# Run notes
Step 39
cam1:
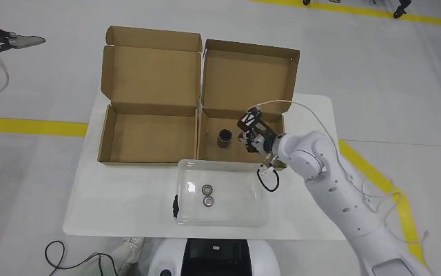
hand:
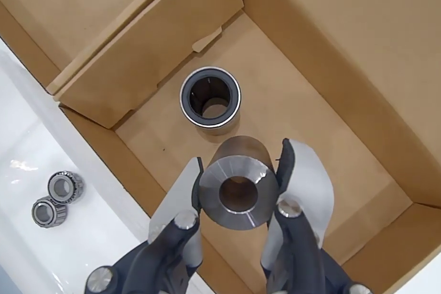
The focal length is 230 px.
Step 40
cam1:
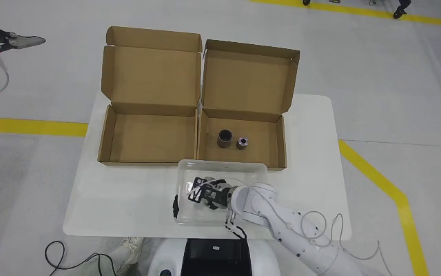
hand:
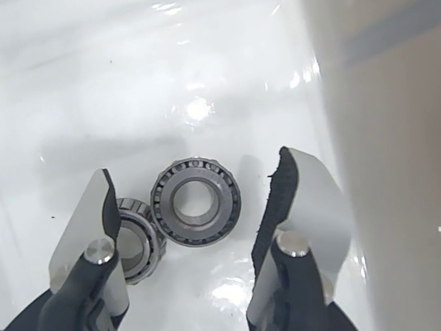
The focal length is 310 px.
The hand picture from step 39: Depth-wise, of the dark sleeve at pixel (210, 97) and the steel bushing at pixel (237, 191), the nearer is the steel bushing.
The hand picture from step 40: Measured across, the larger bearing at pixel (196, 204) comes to 0.038 m.
